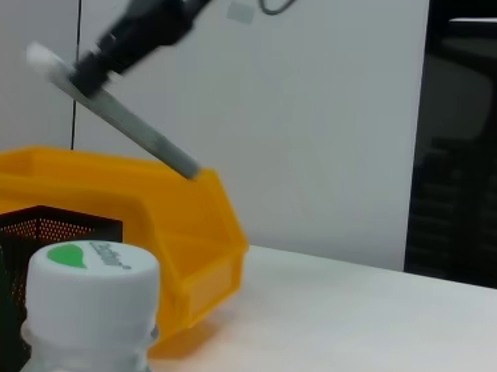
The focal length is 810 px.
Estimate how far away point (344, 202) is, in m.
0.90
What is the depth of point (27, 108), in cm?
86.6
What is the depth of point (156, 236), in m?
0.55
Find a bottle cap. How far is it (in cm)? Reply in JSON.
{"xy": [92, 291], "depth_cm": 18.4}
